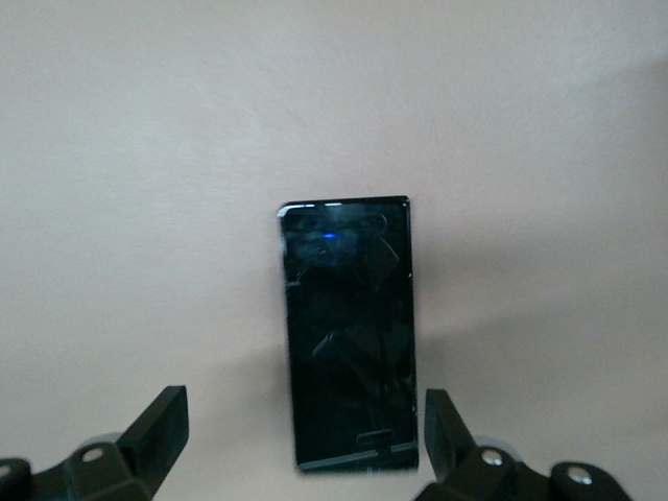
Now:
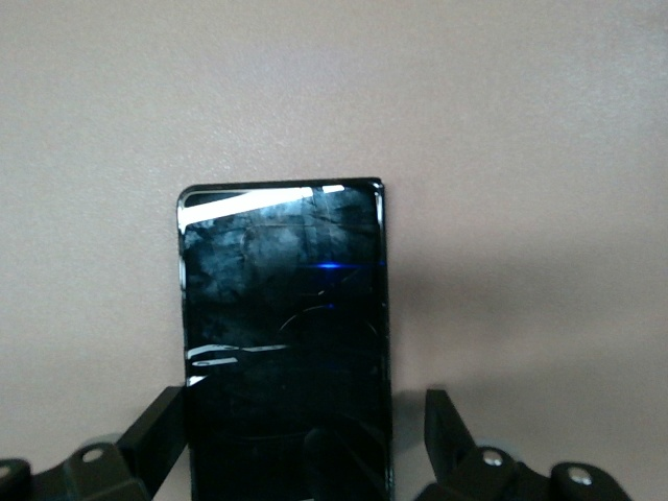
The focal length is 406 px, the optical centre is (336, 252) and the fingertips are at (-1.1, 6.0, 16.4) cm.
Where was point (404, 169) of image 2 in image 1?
[421, 188]
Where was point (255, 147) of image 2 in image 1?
[324, 175]
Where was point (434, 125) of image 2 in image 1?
[440, 159]
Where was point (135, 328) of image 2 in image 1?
[250, 299]
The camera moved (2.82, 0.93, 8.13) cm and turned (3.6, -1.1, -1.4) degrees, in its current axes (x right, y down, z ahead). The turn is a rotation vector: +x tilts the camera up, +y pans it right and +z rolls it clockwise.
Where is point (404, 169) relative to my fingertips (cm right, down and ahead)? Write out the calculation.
Match in image 1: (421, 188)
Lens distortion: small
Corrected for the turn = (421, 188) rotated by (-3.6, 1.1, 1.4) degrees = (430, 216)
Disparity in y = 216 − 169 = 47 px
Pixels from centre = 216 − 252 = -36 px
Depth = (focal length × move down − pixels from centre × move ahead) ÷ disparity = (406 × 0.93 − (-36) × 8.13) ÷ 47 = (377.58 − (-292.68)) ÷ 47 = 670.26 ÷ 47 = 14.3 cm
Right of the camera = (x − centre x) × depth ÷ focal length = (404 − 336) × 14.3 ÷ 406 = 2.4 cm
Down from the camera = (y − centre y) × depth ÷ focal length = (169 − 252) × 14.3 ÷ 406 = -2.9 cm
From the fingertips = (right, down, depth) − fingertips = (2.4, -2.9, 14.3) − (-1.1, 6.0, 16.4) = (3.5, -8.9, -2.1) cm
Would closing now pinch that exact spot? no
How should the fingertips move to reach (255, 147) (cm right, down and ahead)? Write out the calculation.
Match in image 1: (324, 175)
Lens distortion: small
Corrected for the turn = (324, 175) rotated by (-3.6, 1.1, 1.4) degrees = (333, 201)
Disparity in x = 333 − 255 = 78 px
Pixels from centre = 333 − 336 = -3 px
Depth = (focal length × move right − pixels from centre × move ahead) ÷ disparity = (406 × 2.82 − (-3) × 8.13) ÷ 78 = (1144.92 − (-24.39)) ÷ 78 = 1169.31 ÷ 78 = 15.0 cm
Right of the camera = (x − centre x) × depth ÷ focal length = (255 − 336) × 15.0 ÷ 406 = -3.0 cm
Down from the camera = (y − centre y) × depth ÷ focal length = (147 − 252) × 15.0 ÷ 406 = -3.9 cm
From the fingertips = (right, down, depth) − fingertips = (-3.0, -3.9, 15.0) − (-1.1, 6.0, 16.4) = (-1.9, -9.9, -1.4) cm
Would closing now pinch that exact spot? no
